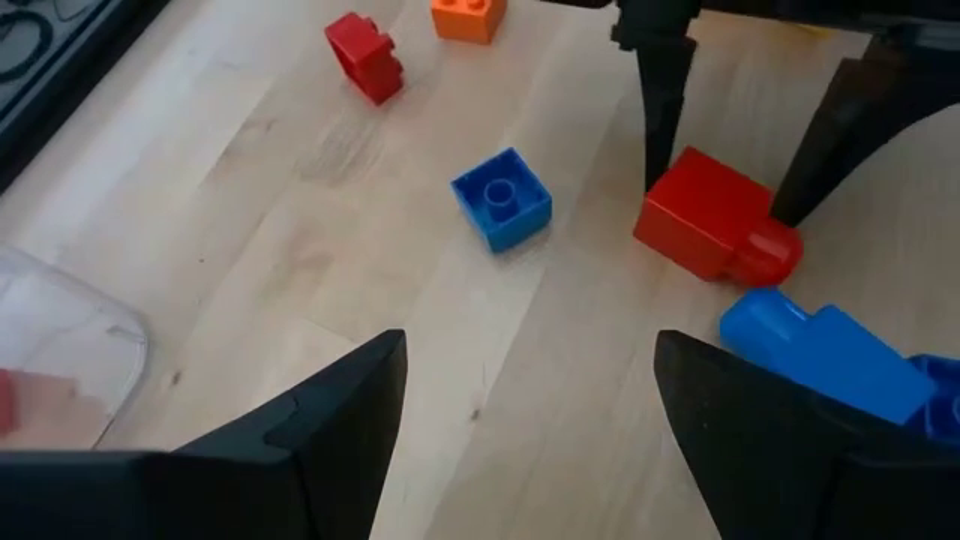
[request] Report the depth value at the blue block located at <501, 194>.
1: 4.3 in 2: 16.3 in 3: 8.3 in 4: 2.2 in
[reply] 3
[request] left or right of the jaws: the red block located at <708, 225>
1: right 2: left
[reply] 1
[request] Gripper-to-blue block located at <501, 194> alignment offset, please. (Unit: inches)
[reply] left: 0.1 in and up: 0.6 in
[request] Along the line the hand is pointing, how far ahead of the fingertips does the red block located at <708, 225> lie?
1: 1.2 in 2: 3.1 in 3: 1.9 in
[reply] 2
[request] wrist camera: gripper needs up or down to point at the red block located at <708, 225>?
1: up 2: down
[reply] 1
